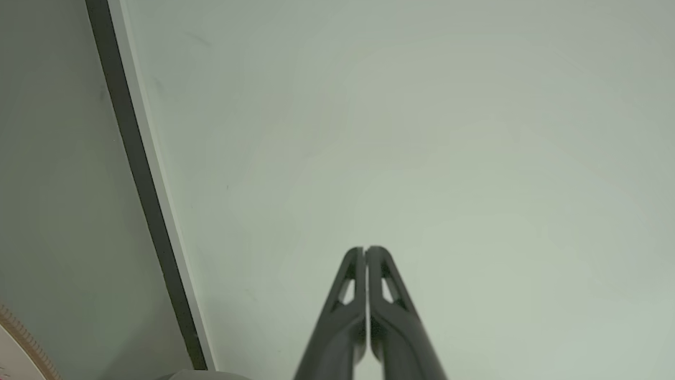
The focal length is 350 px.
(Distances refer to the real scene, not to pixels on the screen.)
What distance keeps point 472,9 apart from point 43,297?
2.721 feet

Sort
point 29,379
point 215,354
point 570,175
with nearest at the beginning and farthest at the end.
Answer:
point 29,379 < point 570,175 < point 215,354

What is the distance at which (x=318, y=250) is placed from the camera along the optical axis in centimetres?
79.9

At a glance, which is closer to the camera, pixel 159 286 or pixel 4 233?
pixel 4 233

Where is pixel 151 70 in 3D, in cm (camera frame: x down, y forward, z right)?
(-21.9, 68.5, -34.4)

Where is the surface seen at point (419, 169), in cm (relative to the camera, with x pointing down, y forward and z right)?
(-4.2, 70.7, 16.6)

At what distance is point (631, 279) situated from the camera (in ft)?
2.466

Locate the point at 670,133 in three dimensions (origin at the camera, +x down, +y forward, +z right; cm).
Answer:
(-11.3, 63.1, 64.1)

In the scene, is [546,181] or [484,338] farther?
[484,338]

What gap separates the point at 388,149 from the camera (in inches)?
27.49

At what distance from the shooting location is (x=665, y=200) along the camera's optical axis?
26.72 inches

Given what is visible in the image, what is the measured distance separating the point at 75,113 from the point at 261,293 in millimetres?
521

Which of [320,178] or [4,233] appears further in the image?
[320,178]

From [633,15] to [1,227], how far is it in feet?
3.355

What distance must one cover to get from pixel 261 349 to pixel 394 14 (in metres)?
0.859

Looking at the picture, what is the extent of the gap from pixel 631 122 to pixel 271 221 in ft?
2.450

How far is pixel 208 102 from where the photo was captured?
69.6 cm

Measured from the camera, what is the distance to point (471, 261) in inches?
30.50

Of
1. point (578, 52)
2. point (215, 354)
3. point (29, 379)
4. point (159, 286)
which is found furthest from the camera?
point (215, 354)

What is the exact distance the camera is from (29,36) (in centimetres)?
54.2

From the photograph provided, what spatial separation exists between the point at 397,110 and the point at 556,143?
317mm

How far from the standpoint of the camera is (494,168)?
2.272 ft

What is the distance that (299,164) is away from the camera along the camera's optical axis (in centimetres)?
72.6
